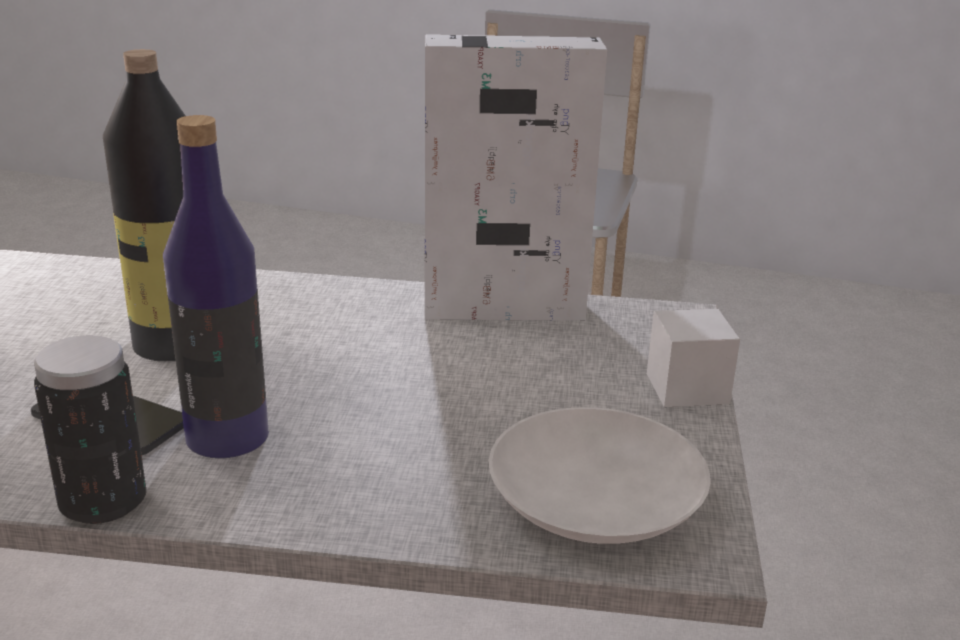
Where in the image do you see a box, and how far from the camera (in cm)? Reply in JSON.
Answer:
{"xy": [692, 357], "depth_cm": 102.8}

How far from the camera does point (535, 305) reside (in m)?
1.20

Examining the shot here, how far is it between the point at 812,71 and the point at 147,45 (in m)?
2.20

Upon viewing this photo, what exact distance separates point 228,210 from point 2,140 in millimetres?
3537

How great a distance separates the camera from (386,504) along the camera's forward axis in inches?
35.48

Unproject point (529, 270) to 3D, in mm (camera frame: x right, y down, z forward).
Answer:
(55, -55, 1183)

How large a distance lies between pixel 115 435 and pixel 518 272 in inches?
19.69

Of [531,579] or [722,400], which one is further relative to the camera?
[722,400]

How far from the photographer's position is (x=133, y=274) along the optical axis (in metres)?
1.07

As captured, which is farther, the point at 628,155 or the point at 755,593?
the point at 628,155

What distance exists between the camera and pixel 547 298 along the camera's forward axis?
1200mm

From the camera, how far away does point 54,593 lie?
1.99m

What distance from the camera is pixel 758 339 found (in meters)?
2.97

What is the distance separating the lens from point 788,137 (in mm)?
3192

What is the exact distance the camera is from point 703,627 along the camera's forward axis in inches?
76.84

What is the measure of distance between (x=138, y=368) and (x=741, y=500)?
614 mm

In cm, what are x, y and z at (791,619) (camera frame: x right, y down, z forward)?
(58.1, 55.8, 197.6)

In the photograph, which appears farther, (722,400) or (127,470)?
(722,400)
